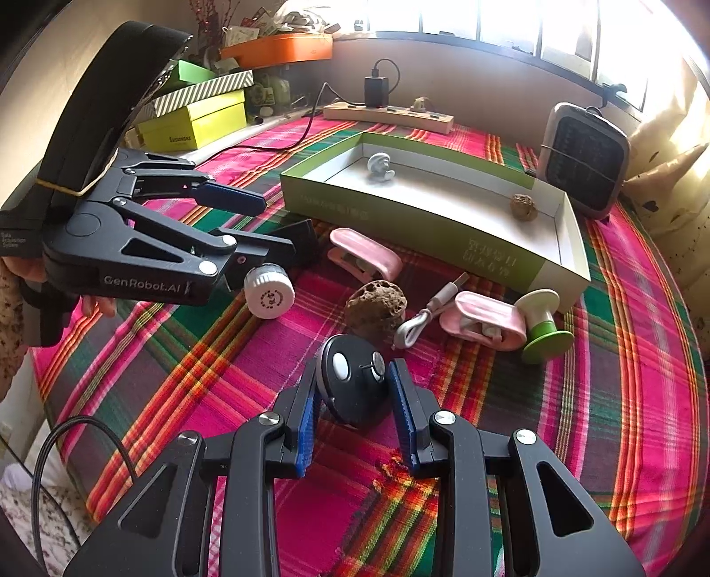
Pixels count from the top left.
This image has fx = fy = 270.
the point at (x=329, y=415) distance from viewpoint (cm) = 12
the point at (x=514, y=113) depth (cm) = 42
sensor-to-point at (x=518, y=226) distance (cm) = 22
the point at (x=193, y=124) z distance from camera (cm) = 37
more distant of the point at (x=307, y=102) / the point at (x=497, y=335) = point at (x=307, y=102)
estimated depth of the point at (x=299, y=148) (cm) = 34
